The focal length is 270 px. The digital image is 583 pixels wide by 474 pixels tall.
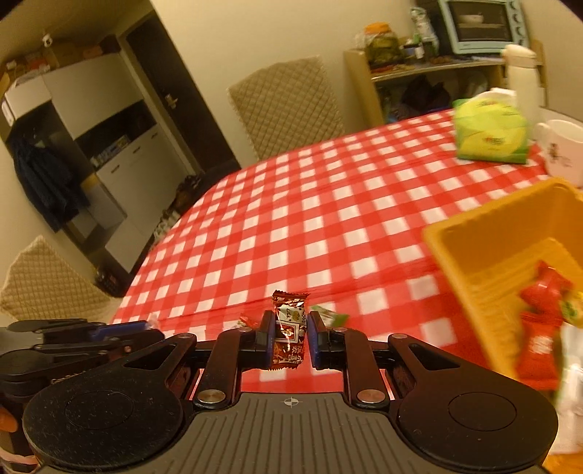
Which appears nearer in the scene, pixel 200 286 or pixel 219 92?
pixel 200 286

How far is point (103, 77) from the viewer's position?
1.811 metres

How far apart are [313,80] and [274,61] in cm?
26.7

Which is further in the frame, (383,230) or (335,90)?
(335,90)

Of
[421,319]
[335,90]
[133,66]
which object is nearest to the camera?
[421,319]

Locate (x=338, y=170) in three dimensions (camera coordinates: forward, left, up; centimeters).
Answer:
(49.1, -8.8, 15.4)

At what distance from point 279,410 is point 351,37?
1403 millimetres

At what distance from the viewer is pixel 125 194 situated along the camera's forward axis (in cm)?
205.6

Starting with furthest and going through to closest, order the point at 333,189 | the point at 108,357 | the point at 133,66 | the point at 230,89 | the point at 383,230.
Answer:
the point at 133,66
the point at 230,89
the point at 333,189
the point at 383,230
the point at 108,357

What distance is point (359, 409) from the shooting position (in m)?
0.054

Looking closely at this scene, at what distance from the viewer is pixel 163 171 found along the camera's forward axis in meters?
2.631

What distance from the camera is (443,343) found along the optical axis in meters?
0.209

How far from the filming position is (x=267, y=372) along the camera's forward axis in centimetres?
26.1

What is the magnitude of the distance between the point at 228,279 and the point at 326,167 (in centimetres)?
29.6

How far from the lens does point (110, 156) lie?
212.3 centimetres

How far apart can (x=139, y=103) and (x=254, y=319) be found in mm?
3181

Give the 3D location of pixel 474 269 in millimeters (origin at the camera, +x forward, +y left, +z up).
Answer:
(236, -191, -18)

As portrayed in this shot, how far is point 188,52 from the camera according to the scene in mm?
1032

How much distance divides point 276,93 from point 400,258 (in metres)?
1.025

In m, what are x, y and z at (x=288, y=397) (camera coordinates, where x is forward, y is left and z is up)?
(0.057, 0.001, -0.034)

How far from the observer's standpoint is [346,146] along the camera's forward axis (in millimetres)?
558

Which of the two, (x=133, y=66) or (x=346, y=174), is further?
(x=133, y=66)

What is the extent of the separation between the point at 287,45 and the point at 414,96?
0.649 meters
